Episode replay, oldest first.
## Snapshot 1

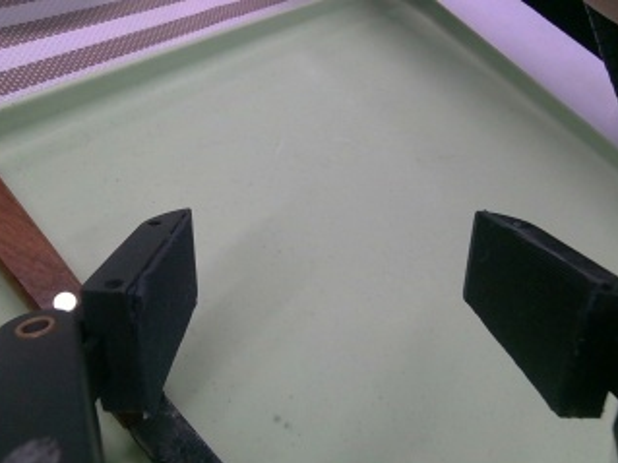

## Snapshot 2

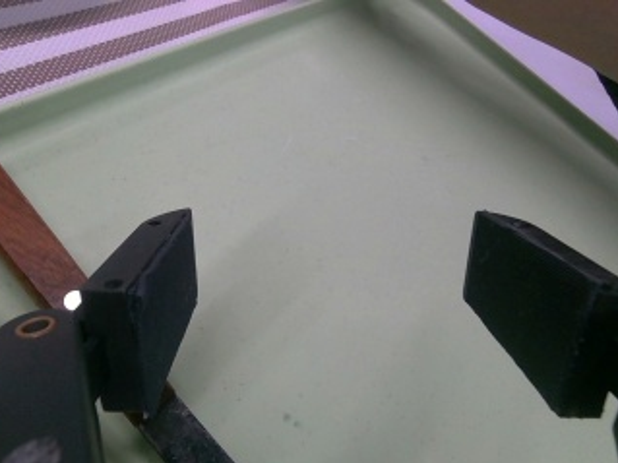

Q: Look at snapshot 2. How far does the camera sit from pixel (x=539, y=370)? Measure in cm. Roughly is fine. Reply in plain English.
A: I'd estimate 8 centimeters.
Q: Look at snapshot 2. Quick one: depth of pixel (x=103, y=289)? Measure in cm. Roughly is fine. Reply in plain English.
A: About 7 centimeters from the camera.
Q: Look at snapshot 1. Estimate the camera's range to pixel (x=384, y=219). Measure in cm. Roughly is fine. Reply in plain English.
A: 20 centimeters from the camera.
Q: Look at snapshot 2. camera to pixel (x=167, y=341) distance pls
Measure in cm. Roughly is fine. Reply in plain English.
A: 8 centimeters.
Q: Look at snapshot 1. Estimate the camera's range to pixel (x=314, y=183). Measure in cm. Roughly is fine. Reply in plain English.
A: Around 20 centimeters.
